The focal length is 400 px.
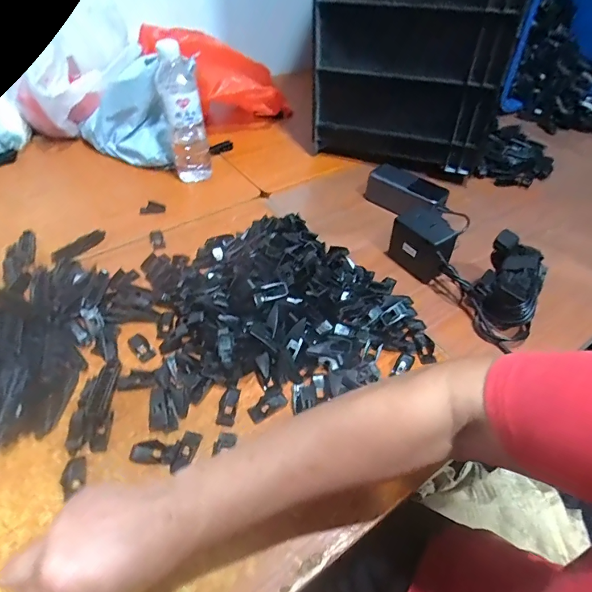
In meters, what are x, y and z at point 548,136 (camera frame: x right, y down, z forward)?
(0.576, -0.362, 0.905)

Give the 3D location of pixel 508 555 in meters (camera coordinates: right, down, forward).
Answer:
(0.229, 0.279, 0.417)

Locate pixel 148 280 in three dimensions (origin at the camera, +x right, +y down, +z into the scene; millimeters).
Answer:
(-203, -21, 557)

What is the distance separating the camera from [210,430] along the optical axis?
1.334 feet

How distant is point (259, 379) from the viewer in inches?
17.46

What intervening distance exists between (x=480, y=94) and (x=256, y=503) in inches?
26.96

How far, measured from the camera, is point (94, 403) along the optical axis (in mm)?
414

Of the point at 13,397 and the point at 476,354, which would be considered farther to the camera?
the point at 476,354

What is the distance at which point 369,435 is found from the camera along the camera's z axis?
0.288m

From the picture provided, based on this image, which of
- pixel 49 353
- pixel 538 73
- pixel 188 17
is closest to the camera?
pixel 49 353

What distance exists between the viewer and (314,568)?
1.071 ft

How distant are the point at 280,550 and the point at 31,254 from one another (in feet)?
1.707

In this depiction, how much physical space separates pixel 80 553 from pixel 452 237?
19.69 inches

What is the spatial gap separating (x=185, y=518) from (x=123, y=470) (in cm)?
13.6

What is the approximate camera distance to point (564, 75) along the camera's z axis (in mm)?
1117

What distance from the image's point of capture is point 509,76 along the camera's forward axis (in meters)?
0.983

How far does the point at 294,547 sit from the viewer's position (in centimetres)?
33.3

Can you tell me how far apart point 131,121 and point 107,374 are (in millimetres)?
515

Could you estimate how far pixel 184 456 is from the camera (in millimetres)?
386

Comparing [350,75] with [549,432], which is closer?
[549,432]

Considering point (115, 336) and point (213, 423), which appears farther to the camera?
point (115, 336)

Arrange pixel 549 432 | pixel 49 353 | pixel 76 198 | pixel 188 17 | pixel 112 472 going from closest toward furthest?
1. pixel 549 432
2. pixel 112 472
3. pixel 49 353
4. pixel 76 198
5. pixel 188 17

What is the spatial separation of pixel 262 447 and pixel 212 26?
102.9 cm
